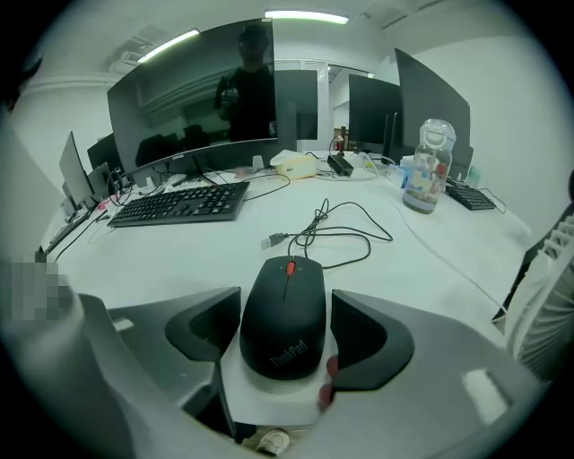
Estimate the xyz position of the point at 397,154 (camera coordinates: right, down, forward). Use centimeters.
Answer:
(47.5, -30.7, 45.1)

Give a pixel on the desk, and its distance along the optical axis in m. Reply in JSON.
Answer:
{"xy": [179, 255], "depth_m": 0.157}

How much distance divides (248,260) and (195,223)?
13.6cm

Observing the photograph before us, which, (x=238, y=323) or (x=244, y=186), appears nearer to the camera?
(x=238, y=323)

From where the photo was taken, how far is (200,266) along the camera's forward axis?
0.146 m

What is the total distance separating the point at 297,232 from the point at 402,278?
143mm

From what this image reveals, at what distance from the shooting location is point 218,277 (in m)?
0.135

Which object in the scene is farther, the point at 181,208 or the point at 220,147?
the point at 220,147

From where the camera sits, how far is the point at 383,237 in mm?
172

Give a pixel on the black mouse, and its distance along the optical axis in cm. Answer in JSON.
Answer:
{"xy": [283, 327], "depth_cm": 7.5}

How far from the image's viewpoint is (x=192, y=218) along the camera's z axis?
0.206 meters

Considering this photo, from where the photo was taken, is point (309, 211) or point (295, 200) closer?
point (309, 211)

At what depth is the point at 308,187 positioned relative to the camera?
29.8 centimetres

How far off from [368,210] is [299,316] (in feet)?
0.713

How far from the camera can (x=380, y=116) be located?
0.508 m

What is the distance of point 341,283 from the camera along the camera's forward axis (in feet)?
0.411

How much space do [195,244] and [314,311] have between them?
0.595 ft

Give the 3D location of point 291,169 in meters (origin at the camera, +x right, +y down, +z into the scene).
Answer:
(0.008, -0.152, 0.356)

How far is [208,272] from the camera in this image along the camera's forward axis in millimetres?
140
